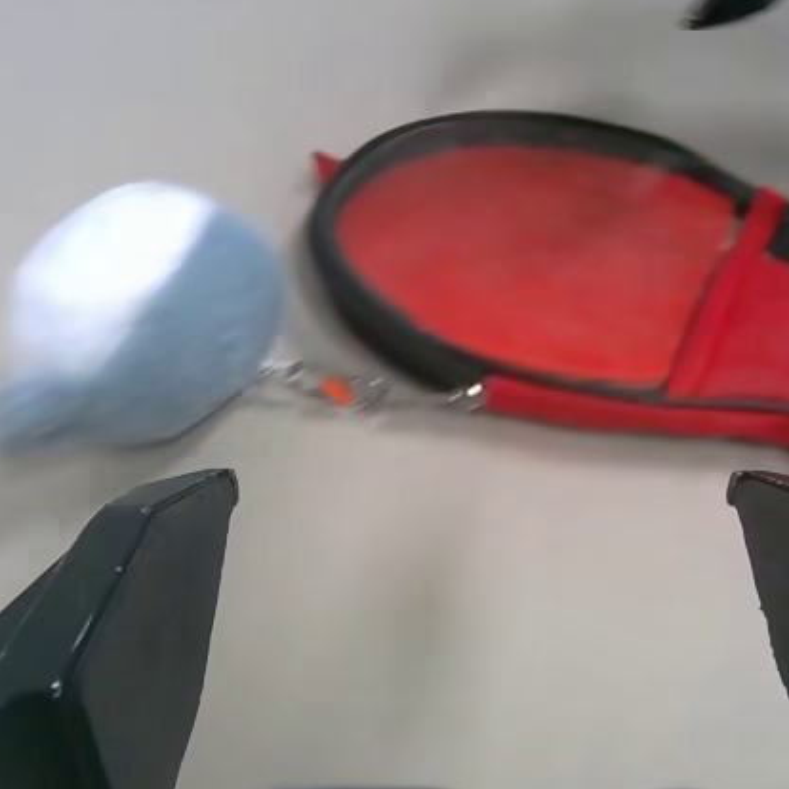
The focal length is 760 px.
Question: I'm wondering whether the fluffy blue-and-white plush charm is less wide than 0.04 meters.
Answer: No.

